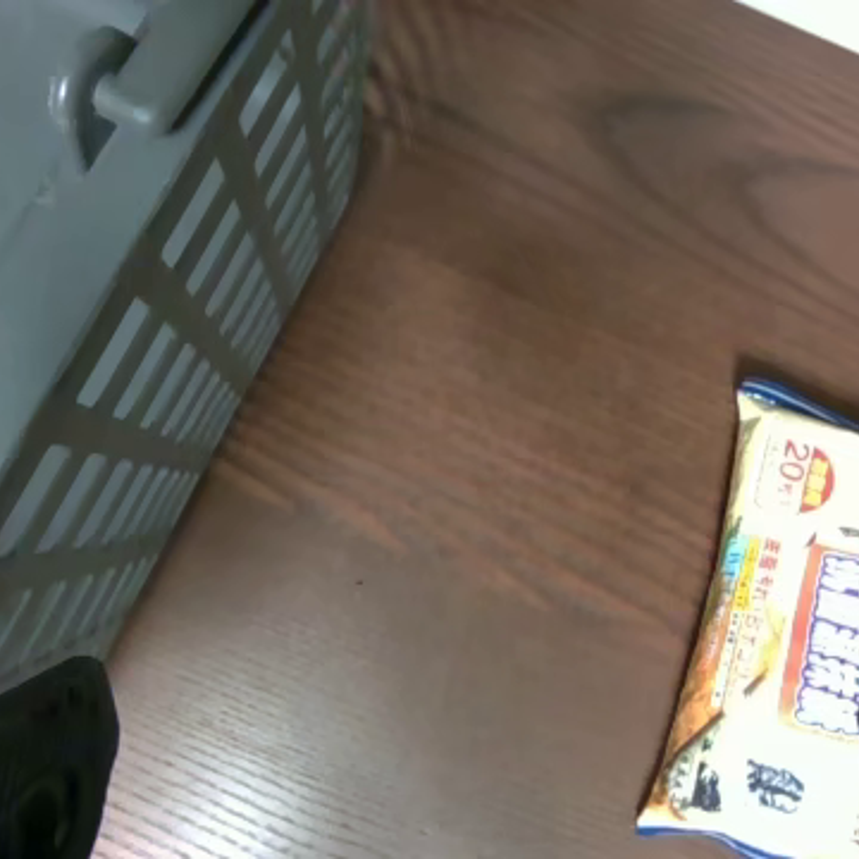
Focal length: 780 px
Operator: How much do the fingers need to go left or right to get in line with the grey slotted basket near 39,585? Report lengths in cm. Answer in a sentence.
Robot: To line the gripper up with the grey slotted basket near 39,585, it needs to move 11.1 centimeters to the left.
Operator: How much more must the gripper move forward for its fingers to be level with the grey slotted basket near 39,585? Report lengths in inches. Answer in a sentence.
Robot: In the pointing direction, the distance still to close between the jaws and the grey slotted basket near 39,585 is 3.4 inches.
